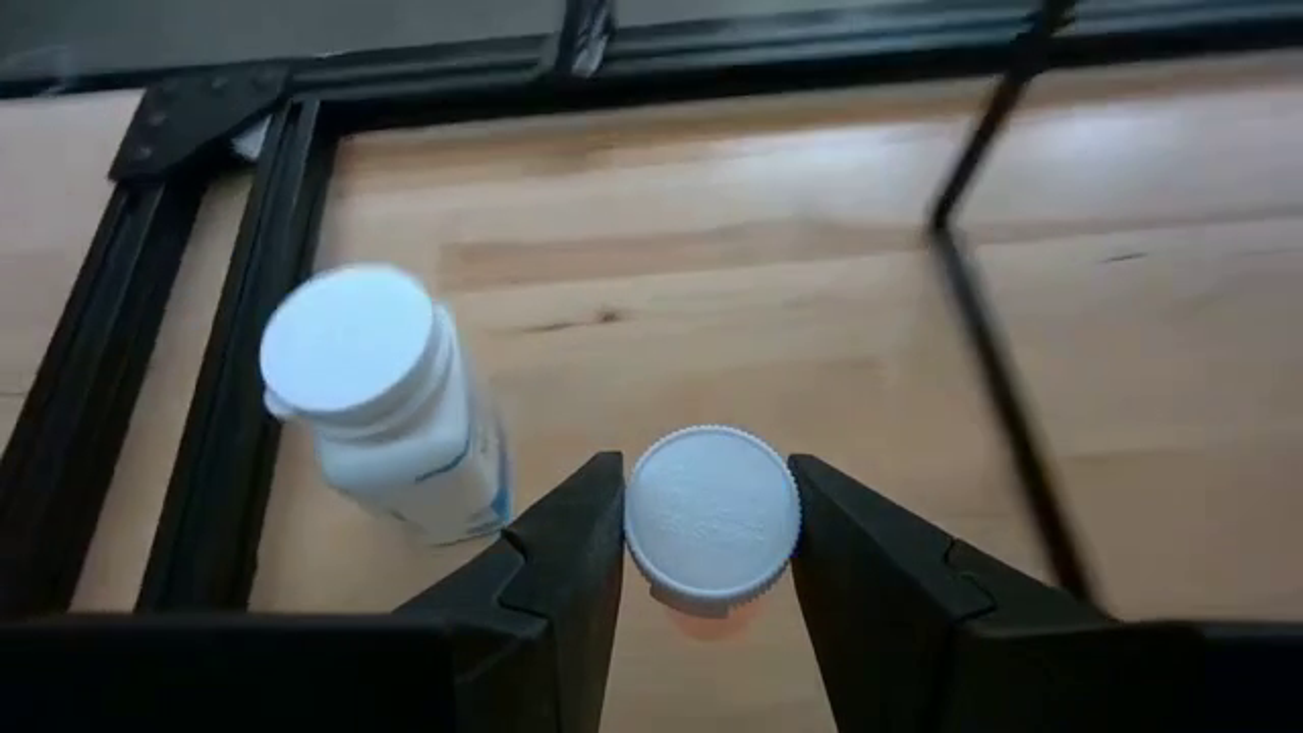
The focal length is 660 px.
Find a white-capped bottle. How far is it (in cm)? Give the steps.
Location: (709, 516)
Endpoints: (667, 437), (758, 596)
Span in pixels = √((758 − 667)² + (596 − 437)²) = 183 px
Real span ≈ 2.7 cm
Depth = focal length × real span ÷ span in pixels = 660 × 2.7 ÷ 183 = 9.7 cm
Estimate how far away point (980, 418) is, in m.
0.224
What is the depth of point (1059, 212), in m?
0.268
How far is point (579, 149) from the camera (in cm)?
28.8
